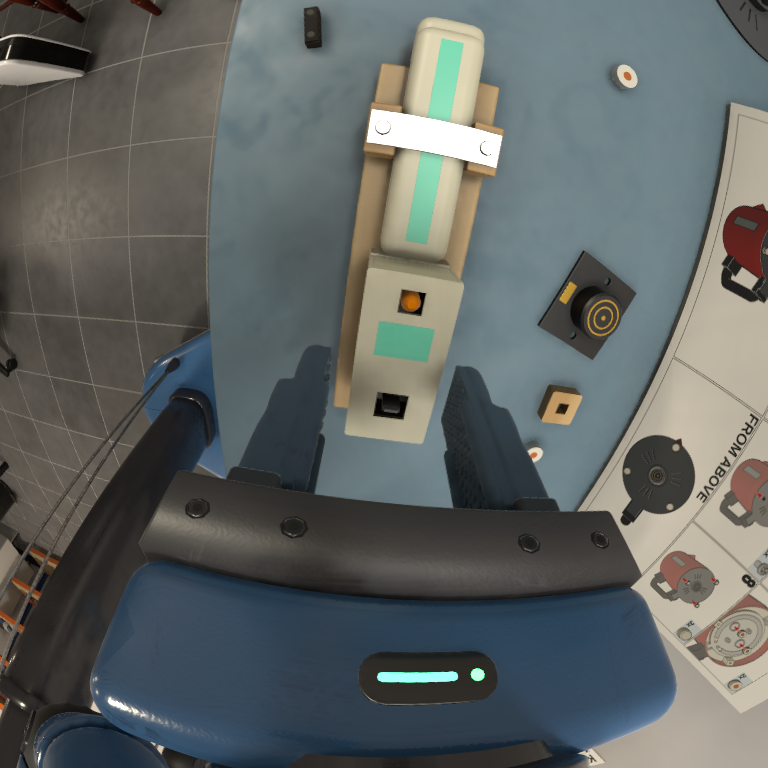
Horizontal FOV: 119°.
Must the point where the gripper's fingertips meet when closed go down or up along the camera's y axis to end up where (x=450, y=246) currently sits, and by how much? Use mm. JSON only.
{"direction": "up", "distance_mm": 72}

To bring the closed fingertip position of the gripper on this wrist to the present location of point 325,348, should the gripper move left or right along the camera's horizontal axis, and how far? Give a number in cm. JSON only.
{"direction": "left", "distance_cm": 2.5}

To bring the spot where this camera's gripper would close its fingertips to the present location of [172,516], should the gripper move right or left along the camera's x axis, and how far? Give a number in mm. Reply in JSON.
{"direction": "left", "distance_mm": 39}

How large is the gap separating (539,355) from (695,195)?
173 millimetres

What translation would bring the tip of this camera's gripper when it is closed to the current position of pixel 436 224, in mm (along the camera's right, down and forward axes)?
(21, -72, 1)

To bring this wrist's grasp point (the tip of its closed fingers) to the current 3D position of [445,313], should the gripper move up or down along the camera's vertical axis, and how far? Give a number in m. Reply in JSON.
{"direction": "up", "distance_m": 0.030}

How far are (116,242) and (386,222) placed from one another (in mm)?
1201

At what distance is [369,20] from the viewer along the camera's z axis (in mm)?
130

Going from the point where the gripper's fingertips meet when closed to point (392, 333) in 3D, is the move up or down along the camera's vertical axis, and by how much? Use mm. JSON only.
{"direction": "up", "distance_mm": 22}

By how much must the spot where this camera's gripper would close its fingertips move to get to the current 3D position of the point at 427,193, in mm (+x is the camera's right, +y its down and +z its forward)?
(17, -85, -6)

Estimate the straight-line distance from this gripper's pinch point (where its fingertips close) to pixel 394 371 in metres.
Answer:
0.013

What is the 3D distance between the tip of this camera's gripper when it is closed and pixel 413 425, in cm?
3.5

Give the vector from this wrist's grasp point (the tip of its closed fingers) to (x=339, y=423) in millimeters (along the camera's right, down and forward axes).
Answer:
(-34, 28, 108)

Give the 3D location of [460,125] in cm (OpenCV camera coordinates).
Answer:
(3.3, -11.1, 12.9)

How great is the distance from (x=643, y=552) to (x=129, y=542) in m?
0.746

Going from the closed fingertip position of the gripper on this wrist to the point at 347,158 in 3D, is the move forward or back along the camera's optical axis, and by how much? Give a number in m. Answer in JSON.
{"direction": "forward", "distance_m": 0.020}

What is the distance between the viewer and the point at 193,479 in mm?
62

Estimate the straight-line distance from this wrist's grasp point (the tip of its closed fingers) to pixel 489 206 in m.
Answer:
0.121

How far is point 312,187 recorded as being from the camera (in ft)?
0.595

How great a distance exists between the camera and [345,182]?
0.592 feet
